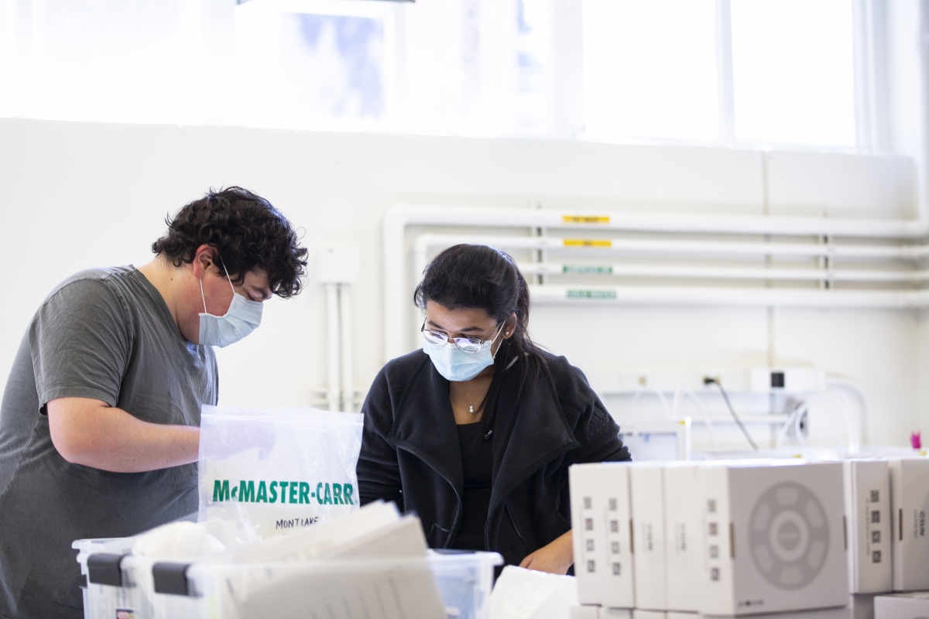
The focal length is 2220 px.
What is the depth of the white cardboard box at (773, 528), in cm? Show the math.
Edges: (770, 459), (770, 612)
Physical span ≈ 22.0 cm
Span in the image = 612 - 459 = 153 px
Distance = focal length * physical span / span in the image = 2220 * 22.0 / 153 = 319.2 cm
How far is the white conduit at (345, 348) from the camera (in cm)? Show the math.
Edges: (345, 283), (348, 412)
Physical span ≈ 38.2 cm
Span in the image = sqrt((348 - 345)^2 + (412 - 283)^2) = 129 px
Distance = focal length * physical span / span in the image = 2220 * 38.2 / 129 = 657.4 cm
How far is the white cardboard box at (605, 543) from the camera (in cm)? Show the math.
Edges: (599, 463), (603, 606)
Physical span ≈ 20.9 cm
Span in the image = sqrt((603 - 599)^2 + (606 - 463)^2) = 143 px
Distance = focal length * physical span / span in the image = 2220 * 20.9 / 143 = 324.5 cm
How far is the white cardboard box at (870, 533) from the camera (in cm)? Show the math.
Edges: (865, 458), (870, 593)
Physical span ≈ 20.2 cm
Span in the image = sqrt((870 - 865)^2 + (593 - 458)^2) = 135 px
Distance = focal length * physical span / span in the image = 2220 * 20.2 / 135 = 332.2 cm
